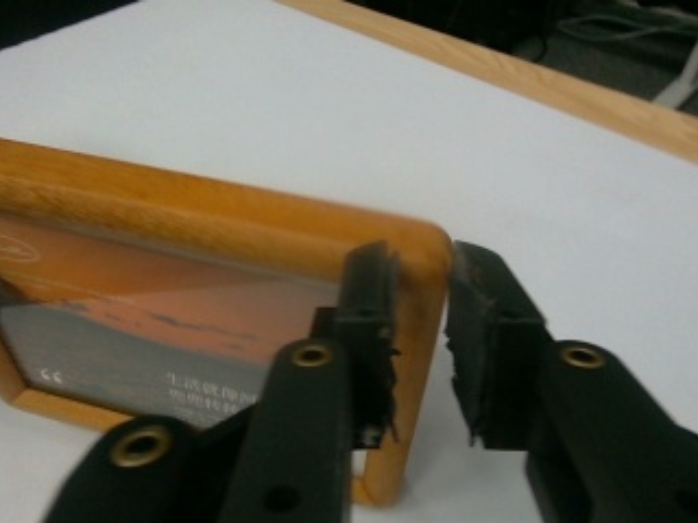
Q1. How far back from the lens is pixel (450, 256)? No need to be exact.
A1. Roughly 4 inches.

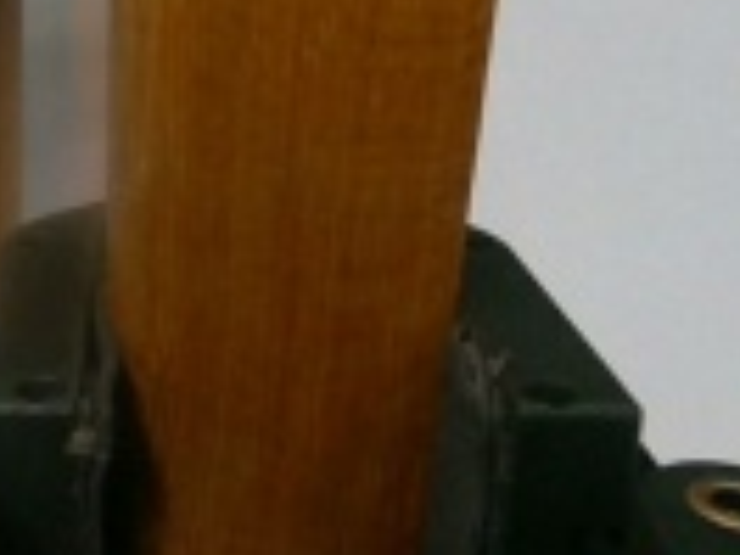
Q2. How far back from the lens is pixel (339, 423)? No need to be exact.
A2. Roughly 3 inches.

